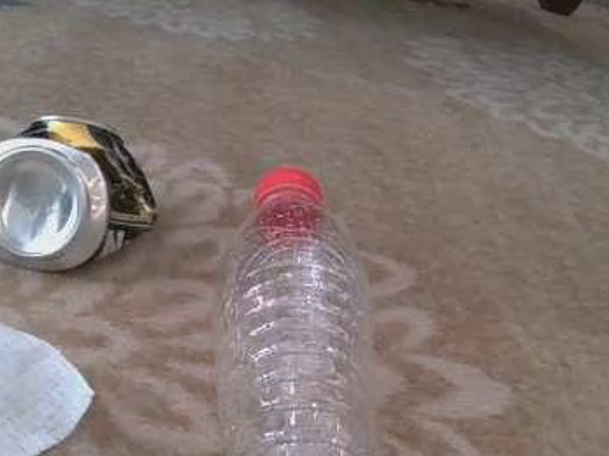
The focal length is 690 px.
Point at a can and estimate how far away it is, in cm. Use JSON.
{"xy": [57, 195], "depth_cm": 31.0}
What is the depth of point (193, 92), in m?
0.57
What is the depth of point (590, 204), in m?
0.54
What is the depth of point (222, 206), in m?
0.41
